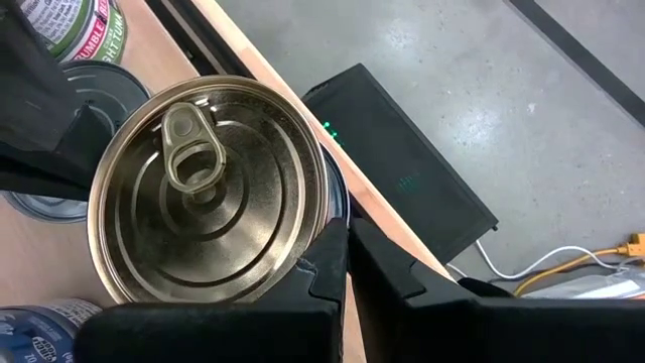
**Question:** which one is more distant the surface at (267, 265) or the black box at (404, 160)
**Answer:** black box at (404, 160)

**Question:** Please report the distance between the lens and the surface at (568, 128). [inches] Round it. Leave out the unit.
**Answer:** 39

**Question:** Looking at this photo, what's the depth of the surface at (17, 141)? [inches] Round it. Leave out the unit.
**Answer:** 4

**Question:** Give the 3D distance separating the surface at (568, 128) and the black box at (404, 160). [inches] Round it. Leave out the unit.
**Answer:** 28

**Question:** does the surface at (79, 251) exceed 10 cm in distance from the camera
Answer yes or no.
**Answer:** yes

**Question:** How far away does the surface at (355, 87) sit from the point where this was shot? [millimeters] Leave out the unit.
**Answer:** 656

